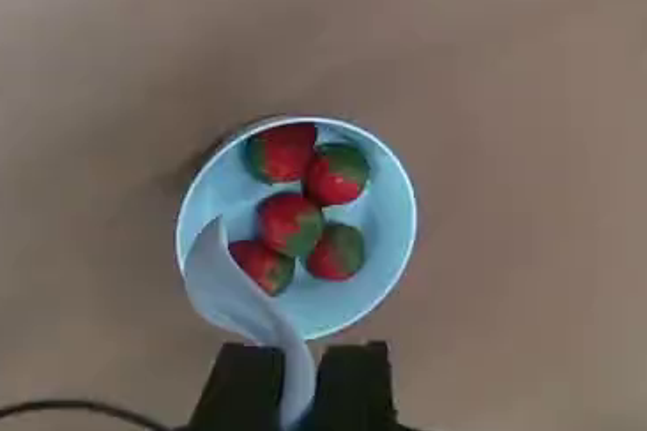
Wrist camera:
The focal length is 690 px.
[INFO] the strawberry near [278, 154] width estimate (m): 0.032
